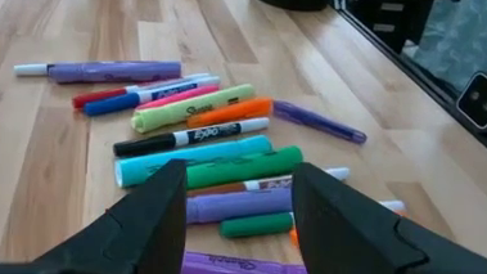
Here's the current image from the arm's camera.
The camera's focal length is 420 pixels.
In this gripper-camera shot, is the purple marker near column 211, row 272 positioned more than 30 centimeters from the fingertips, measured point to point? no
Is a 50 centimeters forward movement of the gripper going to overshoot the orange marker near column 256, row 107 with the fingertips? yes
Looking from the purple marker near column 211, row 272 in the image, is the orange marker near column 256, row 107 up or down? up
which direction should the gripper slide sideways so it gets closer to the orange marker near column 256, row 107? right
